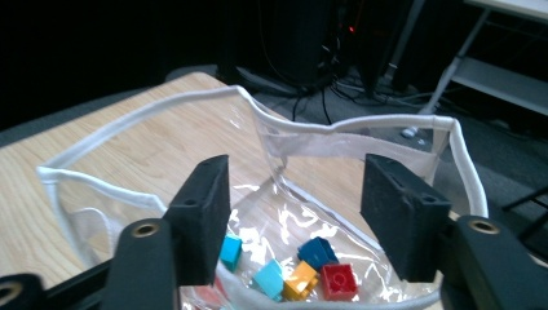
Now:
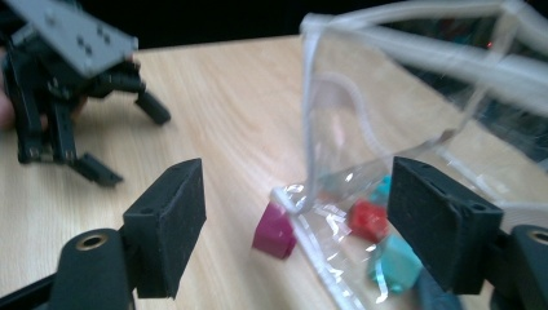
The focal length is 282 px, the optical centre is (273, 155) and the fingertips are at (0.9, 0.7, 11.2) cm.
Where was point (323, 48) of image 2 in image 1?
[64, 189]
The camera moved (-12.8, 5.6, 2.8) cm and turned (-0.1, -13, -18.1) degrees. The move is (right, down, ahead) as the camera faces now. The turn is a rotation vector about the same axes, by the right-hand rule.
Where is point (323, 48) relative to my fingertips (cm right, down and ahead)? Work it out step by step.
Same point in image 1: (64, 189)
Lens distortion: small
With the camera's turn undone = (64, 189) rotated by (0.1, 13, 18.1) degrees = (149, 135)
Shift in x = 149 - 323 = -174 px
Pixels from centre = 149 - 273 = -124 px
Depth = (focal length * move right - pixels from centre * move ahead) / shift = (282 * (-12.8) - (-124) * 2.8) / (-174) = (-3609.6 - (-347.2)) / (-174) = -3262.4 / (-174) = 18.7 cm
Right of the camera = (x - centre x) * depth / focal length = (323 - 273) * 18.7 / 282 = 3.3 cm
Down from the camera = (y - centre y) * depth / focal length = (48 - 155) * 18.7 / 282 = -7.1 cm
Offset = (right, down, depth) - fingertips = (3.3, -7.1, 18.7) - (0.9, 0.7, 11.2) = (2.4, -7.8, 7.5) cm
Between the fingers? no
